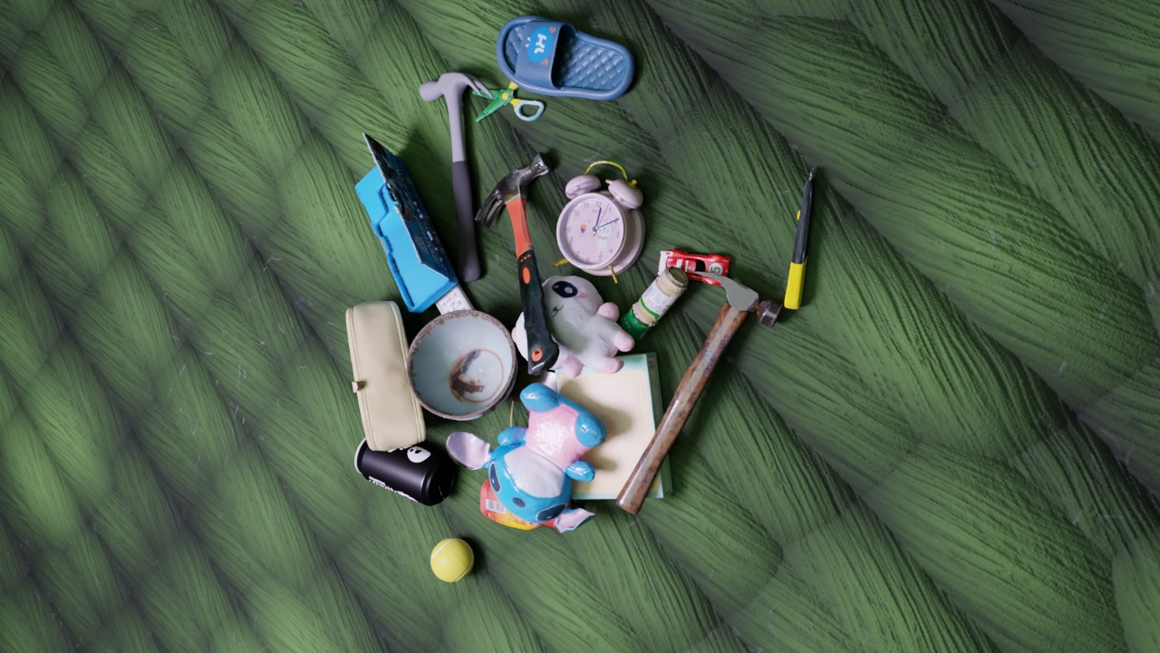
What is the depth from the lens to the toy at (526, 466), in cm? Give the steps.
Opposite edges: (446, 440), (605, 440)
True size parallel to the image plane: about 21.4 cm
Apparent size = 605 - 446 = 159 px
Focal length: about 830 px
Distance from the camera = focal length * true size / apparent size = 830 * 21.4 / 159 = 111.7 cm
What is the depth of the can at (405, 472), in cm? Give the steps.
Opposite edges: (357, 447), (454, 487)
True size parallel to the image plane: about 16.3 cm
Apparent size = sqrt((454 - 357)^2 + (487 - 447)^2) = 105 px
Distance from the camera = focal length * true size / apparent size = 830 * 16.3 / 105 = 128.8 cm
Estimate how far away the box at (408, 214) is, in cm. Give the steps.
Opposite edges: (364, 133), (440, 297)
True size parallel to the image plane: about 27.0 cm
Apparent size = sqrt((440 - 364)^2 + (297 - 133)^2) = 181 px
Distance from the camera = focal length * true size / apparent size = 830 * 27.0 / 181 = 123.8 cm
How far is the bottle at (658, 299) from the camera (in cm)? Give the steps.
Opposite edges: (682, 270), (628, 333)
True size parallel to the image plane: about 10.9 cm
Apparent size = sqrt((682 - 628)^2 + (333 - 270)^2) = 83 px
Distance from the camera = focal length * true size / apparent size = 830 * 10.9 / 83 = 109.0 cm
